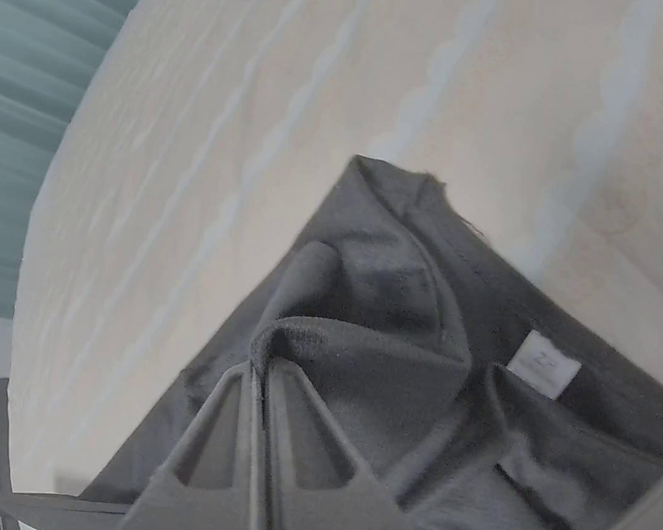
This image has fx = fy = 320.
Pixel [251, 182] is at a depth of 0.20 m.
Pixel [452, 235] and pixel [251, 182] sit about 0.13 m from each other.
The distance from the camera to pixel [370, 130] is 0.16 m.
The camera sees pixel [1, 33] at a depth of 0.61 m.
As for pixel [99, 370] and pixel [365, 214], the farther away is pixel [99, 370].
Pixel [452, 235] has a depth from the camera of 0.13 m.
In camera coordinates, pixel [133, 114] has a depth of 0.38 m.
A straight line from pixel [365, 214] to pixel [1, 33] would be 1.62 m long.
